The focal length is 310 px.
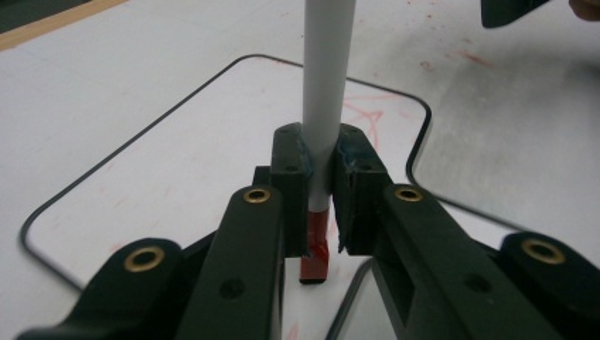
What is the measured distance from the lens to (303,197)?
79 mm

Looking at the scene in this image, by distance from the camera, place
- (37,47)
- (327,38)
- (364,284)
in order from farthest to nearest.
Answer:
1. (37,47)
2. (364,284)
3. (327,38)

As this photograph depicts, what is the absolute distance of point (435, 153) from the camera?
0.187m

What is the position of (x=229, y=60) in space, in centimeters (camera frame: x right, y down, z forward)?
(-6.1, -9.6, 26.7)

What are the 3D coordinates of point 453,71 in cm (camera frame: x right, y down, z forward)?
(12.6, -8.1, 25.1)

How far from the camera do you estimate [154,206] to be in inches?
6.29

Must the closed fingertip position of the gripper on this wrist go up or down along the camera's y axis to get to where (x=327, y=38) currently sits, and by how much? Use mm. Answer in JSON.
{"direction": "up", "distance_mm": 27}

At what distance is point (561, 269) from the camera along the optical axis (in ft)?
0.176

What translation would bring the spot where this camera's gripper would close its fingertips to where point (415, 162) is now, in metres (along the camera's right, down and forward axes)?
(0.064, 0.000, 0.075)

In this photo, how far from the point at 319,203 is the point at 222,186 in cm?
8.3

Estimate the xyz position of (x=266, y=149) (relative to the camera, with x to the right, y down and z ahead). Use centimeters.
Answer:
(-2.0, -1.3, 18.7)

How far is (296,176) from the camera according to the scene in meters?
0.078

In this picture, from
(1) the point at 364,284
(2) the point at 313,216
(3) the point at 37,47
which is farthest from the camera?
(3) the point at 37,47

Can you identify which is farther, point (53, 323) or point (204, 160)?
point (204, 160)

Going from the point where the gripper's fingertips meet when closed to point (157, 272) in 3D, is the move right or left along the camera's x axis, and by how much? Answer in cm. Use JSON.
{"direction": "left", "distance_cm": 3.0}

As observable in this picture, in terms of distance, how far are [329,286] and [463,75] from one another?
20.9 centimetres

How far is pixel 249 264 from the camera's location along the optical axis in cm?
5.3

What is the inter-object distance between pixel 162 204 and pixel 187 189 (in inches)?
0.59

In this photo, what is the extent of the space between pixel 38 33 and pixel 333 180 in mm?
406

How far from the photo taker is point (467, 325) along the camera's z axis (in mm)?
42

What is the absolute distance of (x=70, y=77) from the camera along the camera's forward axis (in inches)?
9.88

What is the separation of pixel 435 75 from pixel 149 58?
24.5 cm

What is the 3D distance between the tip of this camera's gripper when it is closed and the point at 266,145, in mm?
86

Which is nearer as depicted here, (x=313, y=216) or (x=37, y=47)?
(x=313, y=216)

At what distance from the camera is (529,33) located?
0.298m

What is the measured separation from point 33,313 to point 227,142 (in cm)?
12.0

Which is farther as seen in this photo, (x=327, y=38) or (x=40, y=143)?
(x=40, y=143)
